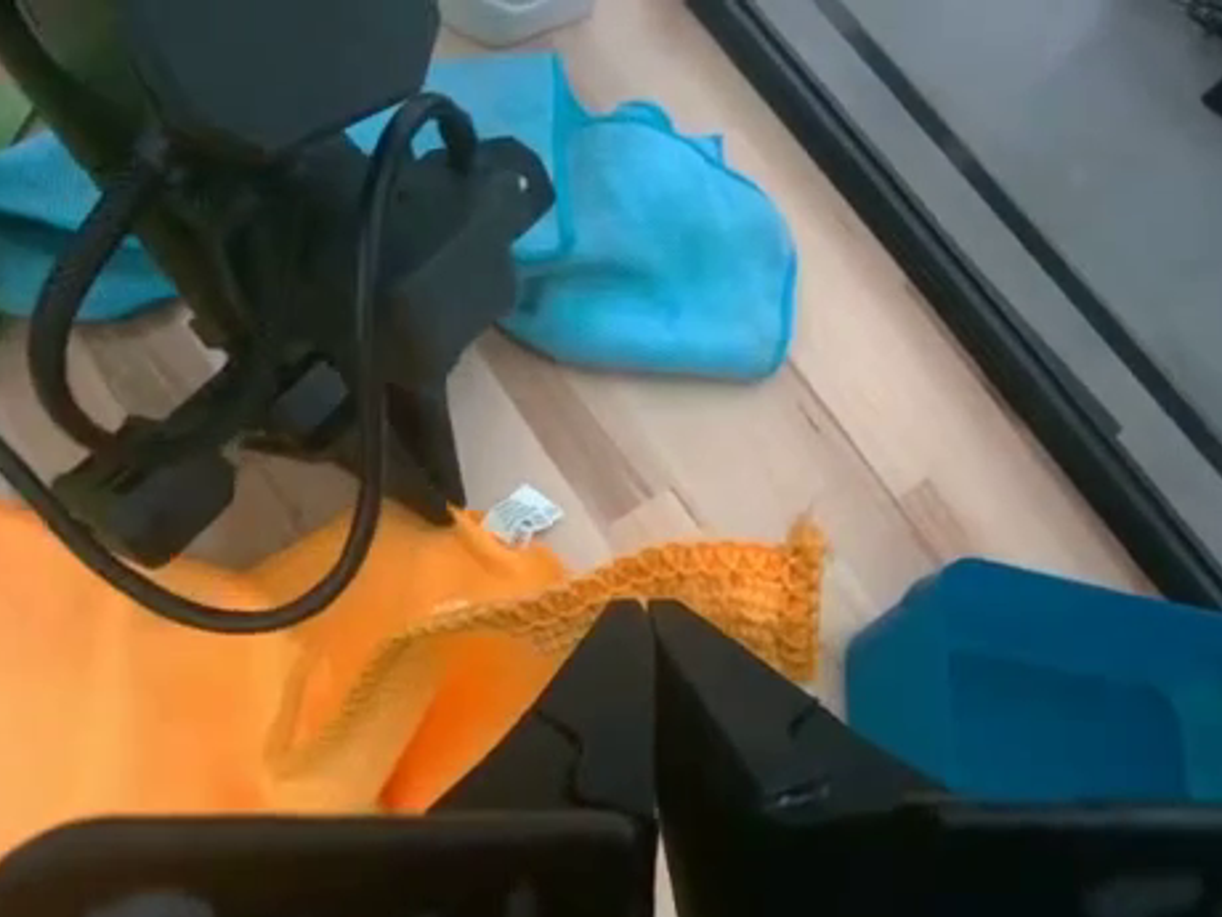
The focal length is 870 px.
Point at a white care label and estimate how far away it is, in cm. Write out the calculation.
Position in the image: (527, 514)
Edge pixels: (497, 535), (548, 497)
Size in pixels = √((548 − 497)² + (535 − 497)²) = 64 px
True size ≈ 2.5 cm
Distance from the camera = focal length × true size ÷ size in pixels = 870 × 2.5 ÷ 64 = 34.0 cm
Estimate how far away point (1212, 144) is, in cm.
215.1
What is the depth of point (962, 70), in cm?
200.2
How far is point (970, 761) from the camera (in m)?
0.344
